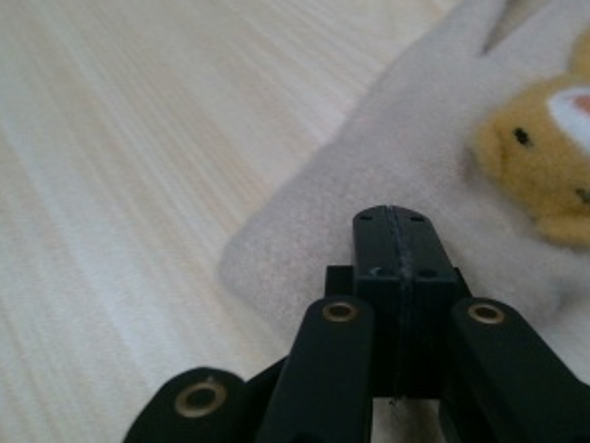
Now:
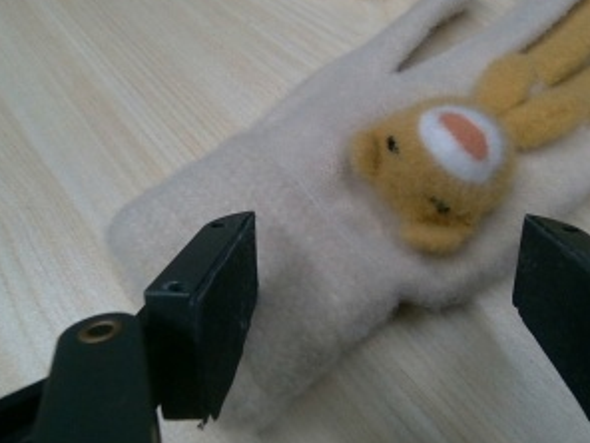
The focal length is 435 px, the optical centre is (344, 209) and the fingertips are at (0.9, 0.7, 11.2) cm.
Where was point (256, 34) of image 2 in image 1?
[246, 26]
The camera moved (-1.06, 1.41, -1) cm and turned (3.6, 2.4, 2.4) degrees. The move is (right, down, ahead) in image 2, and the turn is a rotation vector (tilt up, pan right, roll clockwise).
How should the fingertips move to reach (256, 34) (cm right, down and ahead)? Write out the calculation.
Match in image 1: (246, 26)
Lens distortion: small
With the camera's turn undone = (246, 26) rotated by (-3.6, -2.4, -2.4) degrees = (222, 60)
Parallax in x = 222 - 256 = -34 px
Pixels from centre = 222 - 344 = -122 px
Depth = (focal length · move right - pixels from centre · move ahead) / parallax = (435 · (-1.06) - (-122) · (-1)) / (-34) = (-461.1 - 122) / (-34) = -583.1 / (-34) = 17.2 cm
Right of the camera = (x - centre x) · depth / focal length = (256 - 344) · 17.2 / 435 = -3.5 cm
Down from the camera = (y - centre y) · depth / focal length = (34 - 209) · 17.2 / 435 = -6.9 cm
From the fingertips = (right, down, depth) - fingertips = (-3.5, -6.9, 17.2) - (0.9, 0.7, 11.2) = (-4.4, -7.6, 6.0) cm
Between the fingers? no
